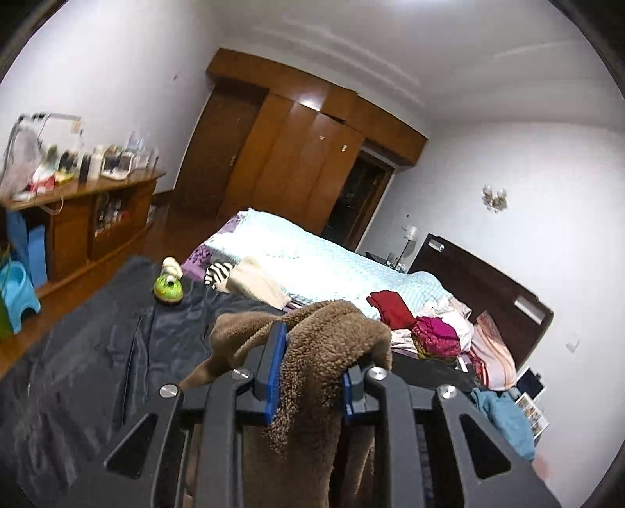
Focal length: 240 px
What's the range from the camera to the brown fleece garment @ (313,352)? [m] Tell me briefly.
The brown fleece garment @ (313,352) is at a depth of 0.10 m.
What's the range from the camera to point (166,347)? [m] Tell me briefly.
Point (166,347) is at a depth of 0.35 m.
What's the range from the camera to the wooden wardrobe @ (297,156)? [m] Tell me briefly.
The wooden wardrobe @ (297,156) is at a depth of 3.08 m.
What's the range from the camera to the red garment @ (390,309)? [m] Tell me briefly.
The red garment @ (390,309) is at a depth of 1.30 m.
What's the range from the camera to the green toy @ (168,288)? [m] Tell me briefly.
The green toy @ (168,288) is at a depth of 0.45 m.
